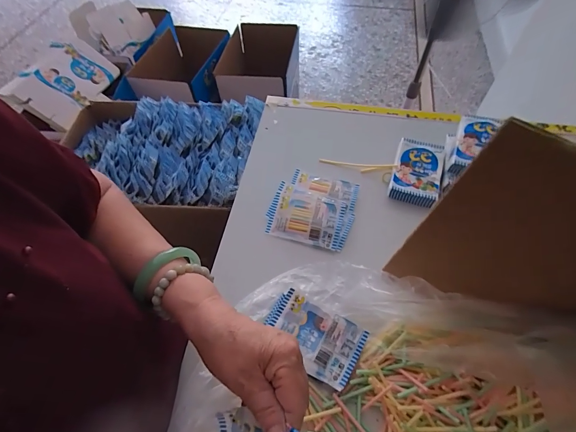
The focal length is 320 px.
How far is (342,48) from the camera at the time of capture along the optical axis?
6.298ft

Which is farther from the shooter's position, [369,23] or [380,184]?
[369,23]

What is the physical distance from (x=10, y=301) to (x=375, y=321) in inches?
13.06

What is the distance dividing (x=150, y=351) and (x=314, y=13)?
2.331m

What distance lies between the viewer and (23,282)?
196 millimetres

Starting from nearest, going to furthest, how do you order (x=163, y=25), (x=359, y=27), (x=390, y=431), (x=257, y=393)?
1. (x=257, y=393)
2. (x=390, y=431)
3. (x=163, y=25)
4. (x=359, y=27)

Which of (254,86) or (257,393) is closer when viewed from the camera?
(257,393)

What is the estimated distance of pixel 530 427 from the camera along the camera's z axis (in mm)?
274

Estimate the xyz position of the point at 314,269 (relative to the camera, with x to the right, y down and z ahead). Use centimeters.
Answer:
(3.6, 7.1, 42.2)

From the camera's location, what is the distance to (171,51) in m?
1.176

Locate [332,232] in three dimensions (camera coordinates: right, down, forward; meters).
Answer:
(0.062, 0.023, 0.442)

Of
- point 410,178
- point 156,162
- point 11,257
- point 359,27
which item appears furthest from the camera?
point 359,27

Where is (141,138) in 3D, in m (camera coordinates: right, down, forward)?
(-0.311, -0.165, 0.677)

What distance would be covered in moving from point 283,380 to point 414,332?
17.0cm

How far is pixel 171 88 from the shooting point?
94.2cm

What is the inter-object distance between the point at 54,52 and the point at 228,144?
6.916 feet

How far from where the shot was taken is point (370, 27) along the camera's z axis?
1.993 meters

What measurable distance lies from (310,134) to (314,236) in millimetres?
245

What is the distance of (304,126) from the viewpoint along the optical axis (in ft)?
1.975

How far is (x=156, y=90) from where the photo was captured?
0.959 metres

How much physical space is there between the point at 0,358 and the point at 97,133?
0.705m

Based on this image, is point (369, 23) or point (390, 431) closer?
point (390, 431)

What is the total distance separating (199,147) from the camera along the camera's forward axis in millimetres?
687
